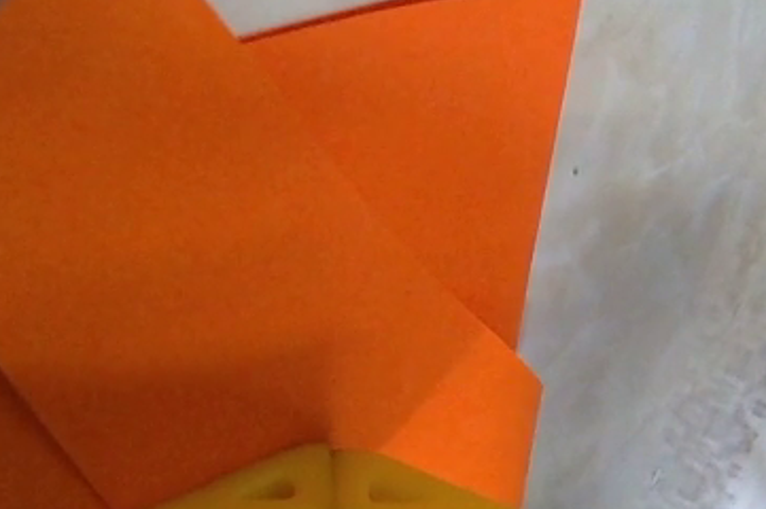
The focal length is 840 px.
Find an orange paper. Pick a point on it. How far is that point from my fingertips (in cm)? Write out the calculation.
Where the fingertips would meet: pixel (330, 491), depth: about 9.4 cm
Orange paper: pixel (105, 185), depth: about 5.7 cm
Ahead = object depth - fingertip depth = 5.7 - 9.4 = -3.7 cm
Right of the fingertips: about -1.6 cm
Down from the fingertips: about -3.4 cm
Distance = sqrt(ahead^2 + right^2 + down^2) = sqrt((-3.7)^2 + (-1.6)^2 + (-3.4)^2) = 5.3 cm
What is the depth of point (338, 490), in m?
0.080
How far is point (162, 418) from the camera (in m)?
0.069
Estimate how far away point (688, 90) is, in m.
0.147
